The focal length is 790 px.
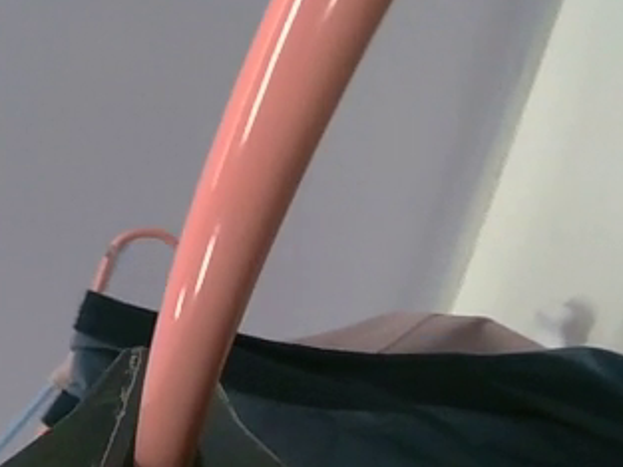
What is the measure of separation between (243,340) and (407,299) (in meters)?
0.440

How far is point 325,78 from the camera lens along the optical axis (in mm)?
66

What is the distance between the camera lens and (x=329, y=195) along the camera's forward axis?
0.685 metres

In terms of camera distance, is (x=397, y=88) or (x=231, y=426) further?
(x=397, y=88)

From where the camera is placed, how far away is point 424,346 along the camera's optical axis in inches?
17.48

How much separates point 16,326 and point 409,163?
36.2 centimetres

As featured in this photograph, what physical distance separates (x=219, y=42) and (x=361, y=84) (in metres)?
0.129

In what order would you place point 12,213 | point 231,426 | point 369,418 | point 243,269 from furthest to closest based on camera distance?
point 12,213 → point 369,418 → point 231,426 → point 243,269

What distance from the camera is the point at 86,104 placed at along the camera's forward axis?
56.8cm

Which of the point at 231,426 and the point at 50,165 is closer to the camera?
the point at 231,426

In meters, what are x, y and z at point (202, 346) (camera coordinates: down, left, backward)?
(0.012, 0.011, -0.081)

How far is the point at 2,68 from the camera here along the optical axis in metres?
0.533

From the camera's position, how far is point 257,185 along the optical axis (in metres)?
0.071

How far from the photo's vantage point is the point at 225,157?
0.070 meters

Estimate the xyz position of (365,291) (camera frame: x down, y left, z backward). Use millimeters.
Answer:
(54, -47, -735)

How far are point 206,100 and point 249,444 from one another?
0.533 metres

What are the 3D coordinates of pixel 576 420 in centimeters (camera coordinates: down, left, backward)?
(9.3, -13.0, -40.4)

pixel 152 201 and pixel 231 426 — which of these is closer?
pixel 231 426

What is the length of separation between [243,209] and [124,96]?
0.534 meters

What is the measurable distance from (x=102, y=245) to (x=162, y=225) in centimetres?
5.1

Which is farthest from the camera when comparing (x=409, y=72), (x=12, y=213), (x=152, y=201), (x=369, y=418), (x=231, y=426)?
(x=409, y=72)

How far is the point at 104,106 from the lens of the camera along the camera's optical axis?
0.574m

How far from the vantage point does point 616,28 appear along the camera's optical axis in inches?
24.48
